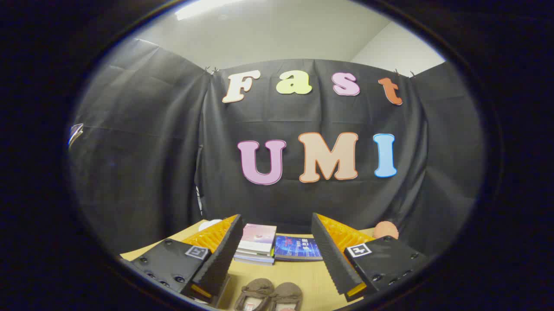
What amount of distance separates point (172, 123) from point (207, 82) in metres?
0.564

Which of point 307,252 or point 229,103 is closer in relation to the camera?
point 307,252

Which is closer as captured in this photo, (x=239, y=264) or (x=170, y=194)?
(x=239, y=264)

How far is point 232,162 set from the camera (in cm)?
93.1

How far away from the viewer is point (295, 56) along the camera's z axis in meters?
0.866

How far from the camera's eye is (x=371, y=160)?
0.844 meters

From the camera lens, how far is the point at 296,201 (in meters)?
0.892

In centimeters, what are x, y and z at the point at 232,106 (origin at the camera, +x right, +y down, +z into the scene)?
(-35.6, -46.6, 93.7)

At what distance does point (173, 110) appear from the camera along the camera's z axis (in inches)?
26.59

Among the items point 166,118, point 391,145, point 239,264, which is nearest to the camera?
point 239,264

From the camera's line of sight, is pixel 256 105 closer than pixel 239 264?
No

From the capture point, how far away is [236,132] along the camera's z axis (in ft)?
3.073

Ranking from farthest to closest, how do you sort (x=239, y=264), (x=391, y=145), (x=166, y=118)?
1. (x=391, y=145)
2. (x=166, y=118)
3. (x=239, y=264)

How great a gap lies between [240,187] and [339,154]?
702 millimetres

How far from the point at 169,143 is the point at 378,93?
1.555 meters

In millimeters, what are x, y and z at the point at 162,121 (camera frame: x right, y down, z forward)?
(-715, -277, 607)

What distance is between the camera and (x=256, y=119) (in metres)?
0.921

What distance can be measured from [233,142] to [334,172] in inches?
28.26

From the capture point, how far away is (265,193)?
91.0 centimetres

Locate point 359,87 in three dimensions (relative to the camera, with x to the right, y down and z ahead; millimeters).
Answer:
(607, -654, 830)

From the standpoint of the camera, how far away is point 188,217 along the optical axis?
787 mm

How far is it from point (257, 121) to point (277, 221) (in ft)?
2.638

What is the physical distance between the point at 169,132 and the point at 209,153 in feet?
1.153
